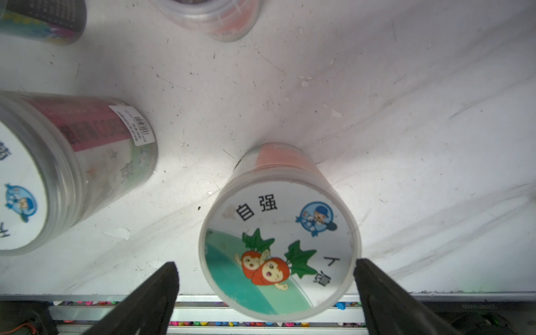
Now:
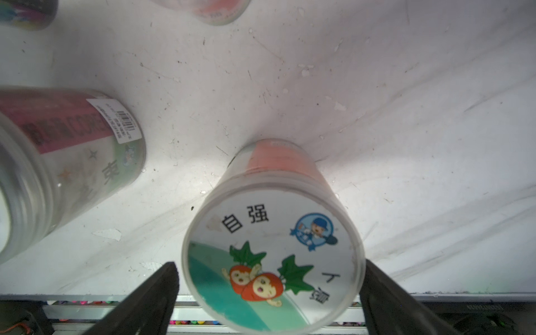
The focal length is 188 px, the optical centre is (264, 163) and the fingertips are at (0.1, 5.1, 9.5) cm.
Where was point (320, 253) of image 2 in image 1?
[322, 238]
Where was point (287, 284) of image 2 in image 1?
[293, 268]
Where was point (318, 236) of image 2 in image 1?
[320, 222]
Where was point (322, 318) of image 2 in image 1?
[325, 301]
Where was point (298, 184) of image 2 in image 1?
[302, 177]
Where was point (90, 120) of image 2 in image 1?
[112, 124]
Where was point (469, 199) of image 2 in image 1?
[458, 200]
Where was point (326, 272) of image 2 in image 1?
[328, 256]
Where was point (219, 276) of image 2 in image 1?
[232, 262]
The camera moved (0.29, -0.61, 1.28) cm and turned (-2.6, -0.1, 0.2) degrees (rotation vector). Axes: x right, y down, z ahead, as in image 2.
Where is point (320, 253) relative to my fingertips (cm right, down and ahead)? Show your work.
Match in image 1: (322, 238)
Lens distortion: small
Corrected for the turn = (322, 238) rotated by (2.6, 0.1, -0.2) degrees = (322, 228)
Parallax in y = 228 - 253 = -25 px
Pixels from centre = 228 - 163 = 65 px
Depth = (focal length * move down - pixels from centre * move ahead) / parallax = (188 * (-0.61) - 65 * 1.28) / (-25) = (-114.68 - 83.2) / (-25) = -197.88 / (-25) = 7.9 cm
Right of the camera ≈ 2.4 cm
Down from the camera ≈ 3.5 cm
Offset = (right, down, depth) - fingertips = (2.4, 3.5, 7.9) - (0.1, 5.1, 9.5) = (2.3, -1.6, -1.6) cm
Between the fingers? no
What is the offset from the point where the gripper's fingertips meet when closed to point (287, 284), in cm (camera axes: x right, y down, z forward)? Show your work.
Match in image 1: (293, 268)
Lens distortion: small
Corrected for the turn = (293, 268) rotated by (2.6, 0.1, -0.2) degrees = (293, 257)
Parallax in y = 257 - 284 = -27 px
Pixels from centre = 257 - 163 = 94 px
Depth = (focal length * move down - pixels from centre * move ahead) / parallax = (188 * (-0.61) - 94 * 1.28) / (-27) = (-114.68 - 120.32) / (-27) = -235 / (-27) = 8.7 cm
Right of the camera ≈ 1.1 cm
Down from the camera ≈ 5.2 cm
Offset = (right, down, depth) - fingertips = (1.1, 5.2, 8.7) - (0.1, 5.1, 9.5) = (1.0, 0.1, -0.8) cm
Between the fingers? yes
